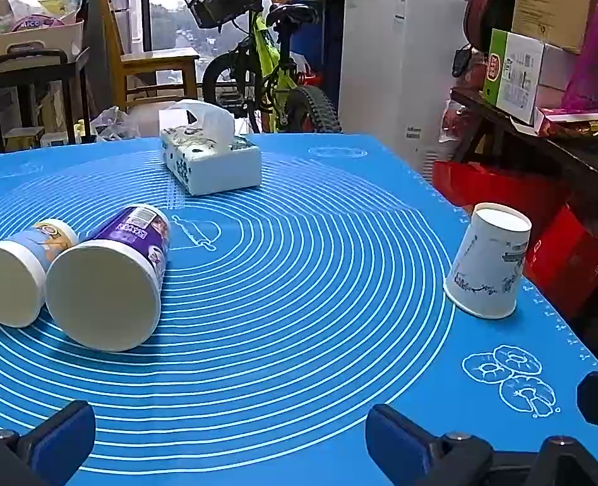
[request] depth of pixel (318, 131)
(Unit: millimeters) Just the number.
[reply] 896
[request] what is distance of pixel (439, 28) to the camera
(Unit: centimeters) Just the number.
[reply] 139
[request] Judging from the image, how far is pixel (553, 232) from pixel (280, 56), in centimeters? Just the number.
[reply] 80
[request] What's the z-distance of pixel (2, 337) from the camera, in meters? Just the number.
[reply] 0.30
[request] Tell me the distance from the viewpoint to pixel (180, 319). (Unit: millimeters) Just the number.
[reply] 339
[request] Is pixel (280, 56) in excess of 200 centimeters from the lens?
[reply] no
